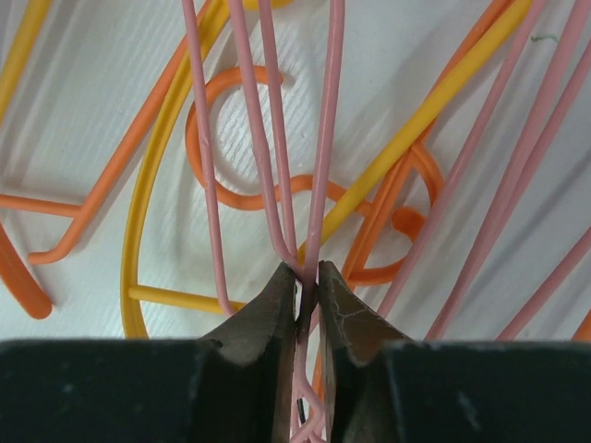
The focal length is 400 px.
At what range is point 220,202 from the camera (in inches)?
7.44

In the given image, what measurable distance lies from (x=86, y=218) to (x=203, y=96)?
9.4 centimetres

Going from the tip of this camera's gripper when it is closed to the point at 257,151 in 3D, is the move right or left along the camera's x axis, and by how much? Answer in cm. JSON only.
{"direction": "left", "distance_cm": 2.0}

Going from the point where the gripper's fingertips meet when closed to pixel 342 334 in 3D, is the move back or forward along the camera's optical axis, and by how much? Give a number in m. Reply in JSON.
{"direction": "back", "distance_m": 0.069}

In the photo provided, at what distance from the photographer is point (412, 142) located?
0.139 metres

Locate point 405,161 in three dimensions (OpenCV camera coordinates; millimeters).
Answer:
(42, -23, 150)

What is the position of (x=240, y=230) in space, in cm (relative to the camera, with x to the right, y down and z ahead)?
(-2.6, 0.4, 19.1)

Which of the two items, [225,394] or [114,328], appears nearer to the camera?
[225,394]

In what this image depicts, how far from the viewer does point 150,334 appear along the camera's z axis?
222 mm

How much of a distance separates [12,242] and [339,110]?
0.197 m

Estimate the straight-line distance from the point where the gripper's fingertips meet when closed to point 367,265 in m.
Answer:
0.042

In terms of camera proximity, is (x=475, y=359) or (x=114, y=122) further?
(x=114, y=122)

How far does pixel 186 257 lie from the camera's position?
0.666ft

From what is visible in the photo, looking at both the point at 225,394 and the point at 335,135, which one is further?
the point at 335,135

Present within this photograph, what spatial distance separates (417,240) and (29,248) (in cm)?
20.9

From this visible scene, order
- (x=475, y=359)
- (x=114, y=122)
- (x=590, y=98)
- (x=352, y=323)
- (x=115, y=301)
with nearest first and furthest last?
(x=475, y=359)
(x=352, y=323)
(x=590, y=98)
(x=114, y=122)
(x=115, y=301)

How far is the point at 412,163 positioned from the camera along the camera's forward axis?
0.493 feet

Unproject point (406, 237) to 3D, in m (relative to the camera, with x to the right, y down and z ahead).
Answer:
(0.049, 0.007, 0.172)

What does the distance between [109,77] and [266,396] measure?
0.573 feet

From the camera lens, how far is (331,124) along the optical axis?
163mm

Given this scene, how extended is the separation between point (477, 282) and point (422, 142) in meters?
0.068

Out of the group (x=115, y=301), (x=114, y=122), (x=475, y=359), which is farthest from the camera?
(x=115, y=301)

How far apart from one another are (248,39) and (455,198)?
0.105m

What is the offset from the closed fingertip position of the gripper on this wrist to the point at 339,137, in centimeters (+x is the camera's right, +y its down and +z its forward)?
(1.4, -5.3, 1.9)

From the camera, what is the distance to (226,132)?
180 millimetres

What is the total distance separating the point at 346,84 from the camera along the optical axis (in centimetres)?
16.2

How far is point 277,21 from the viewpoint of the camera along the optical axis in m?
0.162
